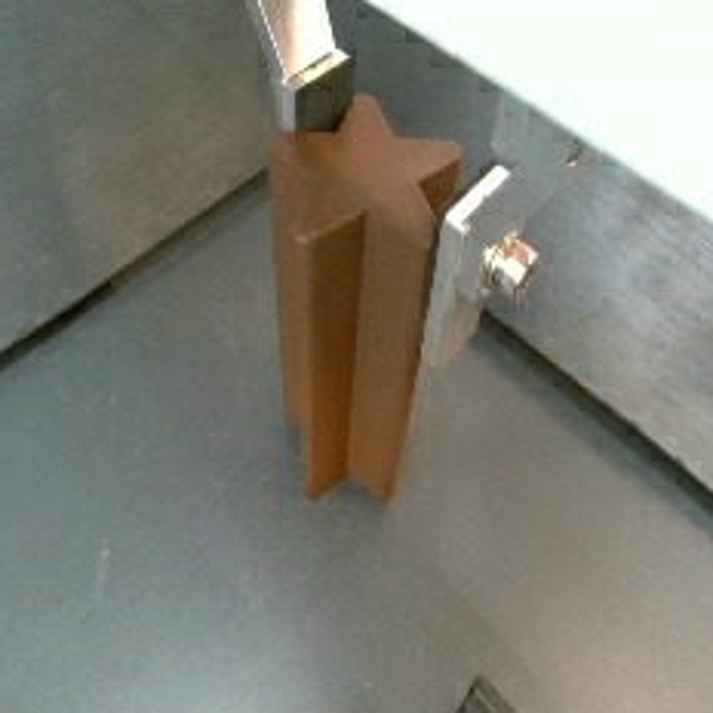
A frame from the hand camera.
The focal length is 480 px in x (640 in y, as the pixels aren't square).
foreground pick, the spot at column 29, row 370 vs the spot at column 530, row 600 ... spot at column 530, row 600
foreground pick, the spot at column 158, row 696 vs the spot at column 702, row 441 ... spot at column 158, row 696
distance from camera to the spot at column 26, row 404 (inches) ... 8.0
